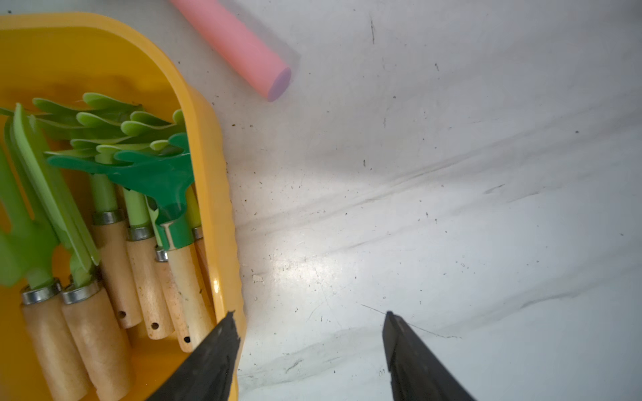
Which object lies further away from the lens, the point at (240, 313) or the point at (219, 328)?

The point at (240, 313).

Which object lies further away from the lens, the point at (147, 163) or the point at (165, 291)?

The point at (165, 291).

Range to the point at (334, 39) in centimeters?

About 15.9 cm.

